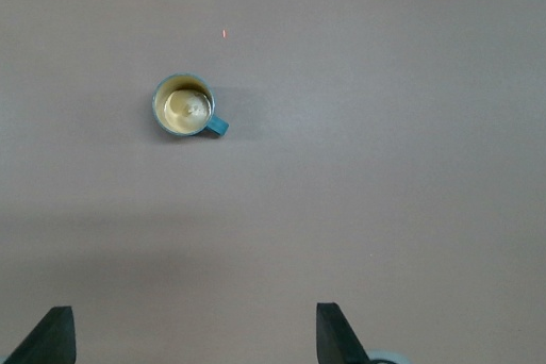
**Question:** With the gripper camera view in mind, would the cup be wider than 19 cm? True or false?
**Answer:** False

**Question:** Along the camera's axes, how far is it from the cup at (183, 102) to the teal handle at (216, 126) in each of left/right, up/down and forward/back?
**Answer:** 5 cm right, 4 cm down, 2 cm back

